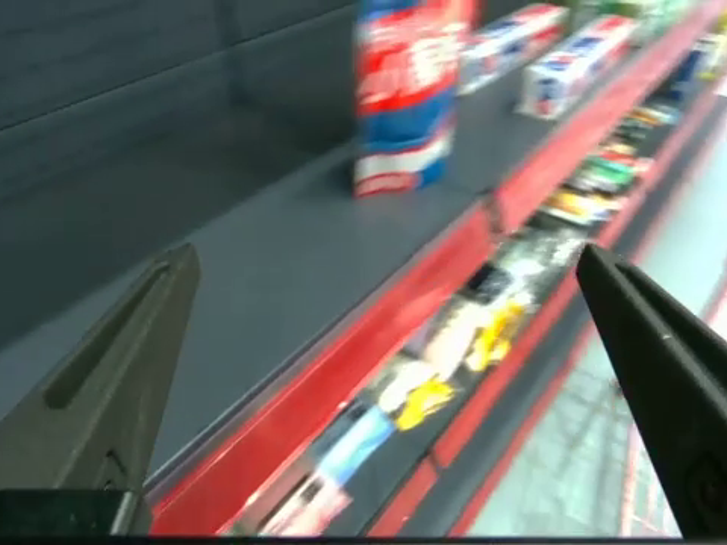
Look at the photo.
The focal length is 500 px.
**Depth to the pouch at pixel (408, 91), please. Use centimetres. Format: JSON**
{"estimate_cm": 34.2}

**Need the closer of the spot at pixel (708, 209) and the spot at pixel (705, 91) to the camera. Format: JSON**
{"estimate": "spot at pixel (705, 91)"}

**Measure the straight-line distance from the spot at pixel (49, 100) to the pouch at pixel (408, 91). Use centimetres. Format: JSON**
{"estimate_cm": 31.8}

**what depth is the spot at pixel (461, 347) at
Use centimetres. Format: JSON**
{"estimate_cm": 76.8}

**Measure how much further back the spot at pixel (580, 494) is relative to the spot at pixel (137, 250). Use centimetres. Format: JSON**
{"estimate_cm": 79.4}

**If I'm looking through this camera, how far away is the spot at pixel (49, 100)? Use centimetres. Format: JSON**
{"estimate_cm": 43.2}

**camera to the spot at pixel (188, 67) distance pls
Use centimetres. Format: JSON**
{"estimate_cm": 52.3}

